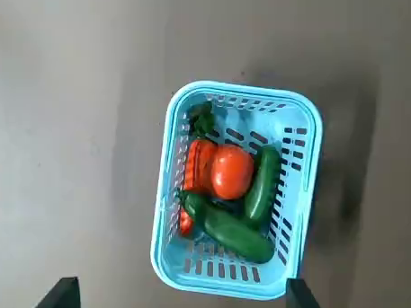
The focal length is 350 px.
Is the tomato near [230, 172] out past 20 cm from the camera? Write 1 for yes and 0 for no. 1
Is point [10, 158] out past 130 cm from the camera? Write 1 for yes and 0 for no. 0
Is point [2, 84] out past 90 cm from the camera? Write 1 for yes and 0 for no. 0
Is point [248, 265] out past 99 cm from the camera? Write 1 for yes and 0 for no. 0
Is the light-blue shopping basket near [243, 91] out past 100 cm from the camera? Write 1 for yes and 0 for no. 0
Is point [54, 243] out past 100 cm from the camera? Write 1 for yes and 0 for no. 0
